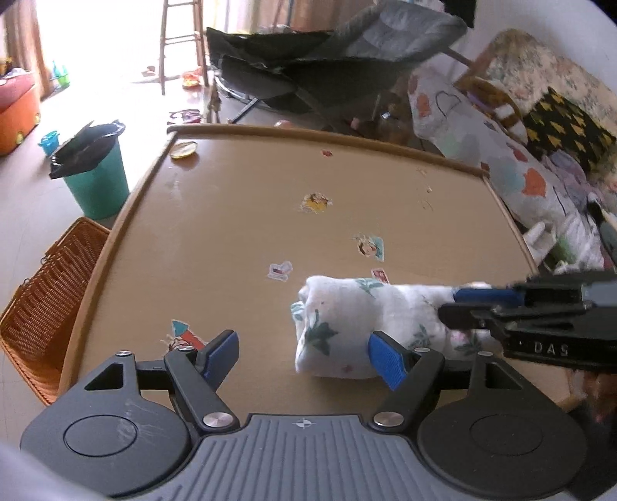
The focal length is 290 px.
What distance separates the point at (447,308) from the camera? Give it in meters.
I'd say 0.179 m.
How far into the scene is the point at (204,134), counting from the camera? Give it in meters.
0.336 m from the camera.
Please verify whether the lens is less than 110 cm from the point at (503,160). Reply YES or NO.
YES.
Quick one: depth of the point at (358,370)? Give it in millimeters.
Maybe 164 mm.
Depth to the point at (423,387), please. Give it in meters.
About 0.076 m from the camera.
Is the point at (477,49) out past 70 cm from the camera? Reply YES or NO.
YES.
